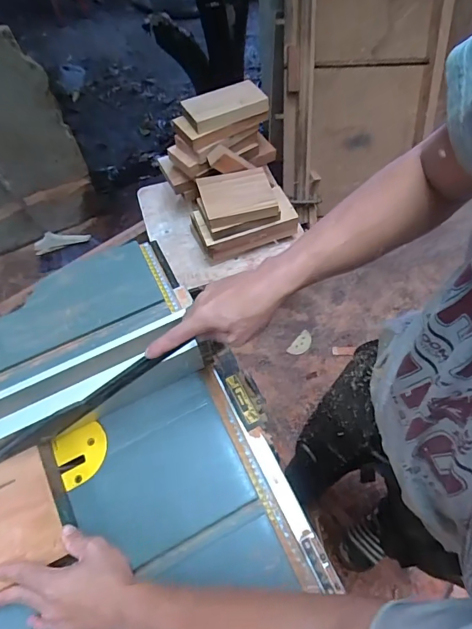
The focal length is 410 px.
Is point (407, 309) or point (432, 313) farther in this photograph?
point (407, 309)

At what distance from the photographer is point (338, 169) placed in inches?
72.50

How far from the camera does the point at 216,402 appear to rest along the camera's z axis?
0.623 meters

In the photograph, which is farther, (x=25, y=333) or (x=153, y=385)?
(x=25, y=333)

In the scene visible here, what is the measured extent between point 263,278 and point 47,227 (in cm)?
187.1

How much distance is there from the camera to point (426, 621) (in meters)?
0.255

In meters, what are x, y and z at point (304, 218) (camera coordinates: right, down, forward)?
(0.324, -0.456, 1.900)

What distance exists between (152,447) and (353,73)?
1756mm

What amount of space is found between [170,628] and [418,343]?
330 mm

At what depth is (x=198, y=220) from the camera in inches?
50.85

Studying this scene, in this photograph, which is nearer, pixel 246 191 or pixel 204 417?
pixel 204 417

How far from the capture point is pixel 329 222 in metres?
0.445

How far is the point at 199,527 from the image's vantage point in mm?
550

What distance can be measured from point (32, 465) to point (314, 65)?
1.730 meters

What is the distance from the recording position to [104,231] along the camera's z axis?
2.028 metres

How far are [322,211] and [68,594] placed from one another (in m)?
1.847

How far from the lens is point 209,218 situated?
3.872 ft

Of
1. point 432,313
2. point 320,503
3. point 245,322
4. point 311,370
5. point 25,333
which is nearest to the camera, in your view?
point 432,313

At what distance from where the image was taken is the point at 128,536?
54.6cm

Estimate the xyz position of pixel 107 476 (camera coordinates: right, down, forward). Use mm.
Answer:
(-173, 217, 582)

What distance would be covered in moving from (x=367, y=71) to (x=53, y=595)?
6.495 ft

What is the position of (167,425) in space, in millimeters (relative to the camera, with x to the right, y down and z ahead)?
(-97, 157, 608)

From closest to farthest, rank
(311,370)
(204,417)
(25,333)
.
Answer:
(204,417) < (25,333) < (311,370)
